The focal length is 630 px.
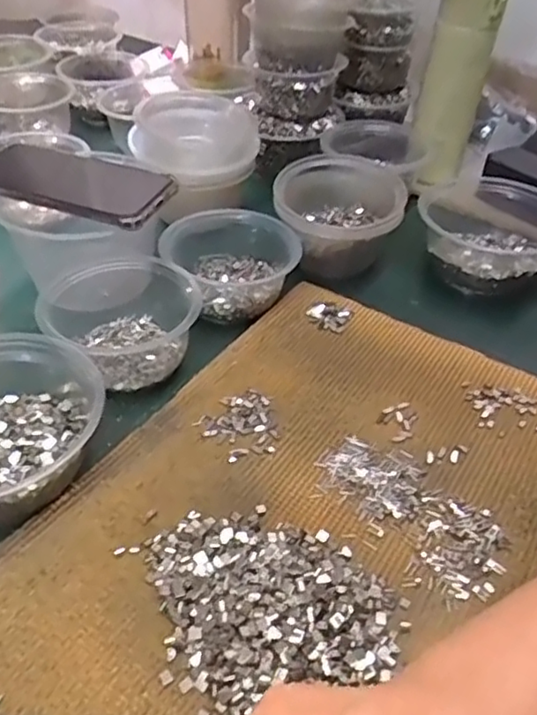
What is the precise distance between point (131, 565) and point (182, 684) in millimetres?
76

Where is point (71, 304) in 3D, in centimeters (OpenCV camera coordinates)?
(-16.4, -4.4, 52.7)

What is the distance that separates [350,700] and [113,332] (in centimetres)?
33.5

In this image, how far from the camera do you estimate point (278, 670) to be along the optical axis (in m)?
0.302

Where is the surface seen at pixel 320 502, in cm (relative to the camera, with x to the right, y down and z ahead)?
(3.2, 9.1, 39.1)

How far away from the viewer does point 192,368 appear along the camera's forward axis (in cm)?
50.5

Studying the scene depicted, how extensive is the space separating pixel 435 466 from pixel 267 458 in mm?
110

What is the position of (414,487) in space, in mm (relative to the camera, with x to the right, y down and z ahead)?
(93, 83, 398)

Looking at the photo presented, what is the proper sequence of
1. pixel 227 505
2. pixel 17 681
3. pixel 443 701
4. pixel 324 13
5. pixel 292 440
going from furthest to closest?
pixel 324 13 → pixel 292 440 → pixel 227 505 → pixel 17 681 → pixel 443 701

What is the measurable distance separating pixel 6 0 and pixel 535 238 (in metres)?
1.239

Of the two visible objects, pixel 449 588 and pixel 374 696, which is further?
pixel 449 588

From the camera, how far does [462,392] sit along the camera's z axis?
0.465 metres

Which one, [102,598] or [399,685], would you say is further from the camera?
[102,598]

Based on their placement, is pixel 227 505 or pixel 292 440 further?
pixel 292 440

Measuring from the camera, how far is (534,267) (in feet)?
1.826

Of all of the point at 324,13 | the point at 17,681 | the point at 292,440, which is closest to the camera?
the point at 17,681

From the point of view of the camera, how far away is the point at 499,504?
388 millimetres

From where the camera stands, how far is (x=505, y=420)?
44.3 cm

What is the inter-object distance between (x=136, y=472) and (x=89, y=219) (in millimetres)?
200

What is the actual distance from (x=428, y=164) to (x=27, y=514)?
56.2cm

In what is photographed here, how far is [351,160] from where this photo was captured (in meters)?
0.590

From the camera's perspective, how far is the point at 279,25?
637 millimetres

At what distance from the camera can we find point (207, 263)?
22.69 inches
